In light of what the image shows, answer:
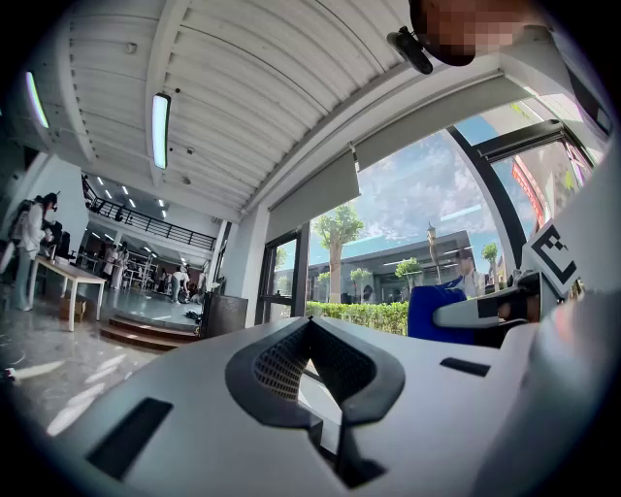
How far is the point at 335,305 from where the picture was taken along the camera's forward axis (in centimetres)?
132.9

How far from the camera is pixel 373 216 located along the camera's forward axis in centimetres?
127.5

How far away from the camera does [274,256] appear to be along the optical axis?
2.352m

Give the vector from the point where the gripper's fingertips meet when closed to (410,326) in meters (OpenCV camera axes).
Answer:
(0.126, 0.052, 0.045)

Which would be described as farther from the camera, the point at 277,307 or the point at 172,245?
the point at 172,245

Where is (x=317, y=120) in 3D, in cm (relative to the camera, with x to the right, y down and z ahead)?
(11.1, -150.0, 144.0)

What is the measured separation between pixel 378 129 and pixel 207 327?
2.493 m

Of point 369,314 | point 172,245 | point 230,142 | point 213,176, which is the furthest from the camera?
point 172,245

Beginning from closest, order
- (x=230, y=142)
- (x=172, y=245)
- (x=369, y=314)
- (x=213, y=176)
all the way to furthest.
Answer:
1. (x=369, y=314)
2. (x=230, y=142)
3. (x=213, y=176)
4. (x=172, y=245)

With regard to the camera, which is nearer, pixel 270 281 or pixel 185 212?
pixel 270 281

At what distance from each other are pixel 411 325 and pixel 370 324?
111.6 cm

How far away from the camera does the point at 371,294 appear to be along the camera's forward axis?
112.8 cm

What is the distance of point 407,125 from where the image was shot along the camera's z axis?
946mm

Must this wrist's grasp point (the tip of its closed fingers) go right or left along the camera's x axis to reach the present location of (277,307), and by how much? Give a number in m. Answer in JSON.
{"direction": "left", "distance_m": 0.465}

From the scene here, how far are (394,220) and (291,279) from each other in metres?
1.342

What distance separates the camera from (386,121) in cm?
108.2

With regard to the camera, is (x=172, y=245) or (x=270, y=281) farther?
(x=172, y=245)

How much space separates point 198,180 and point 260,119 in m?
1.825

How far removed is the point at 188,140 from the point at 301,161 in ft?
5.723

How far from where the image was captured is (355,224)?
4.574 ft

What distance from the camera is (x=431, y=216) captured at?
924 mm

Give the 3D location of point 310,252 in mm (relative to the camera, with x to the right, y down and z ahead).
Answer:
(29, 81, 1733)

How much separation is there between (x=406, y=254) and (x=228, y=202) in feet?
11.337

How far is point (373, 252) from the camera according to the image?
47.42 inches

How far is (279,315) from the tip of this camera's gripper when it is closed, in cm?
205.9

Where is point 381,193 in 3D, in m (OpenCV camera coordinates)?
(0.694, -0.498, 1.263)

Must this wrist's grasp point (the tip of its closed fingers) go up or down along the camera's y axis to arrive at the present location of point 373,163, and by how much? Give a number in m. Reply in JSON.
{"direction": "up", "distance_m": 0.794}
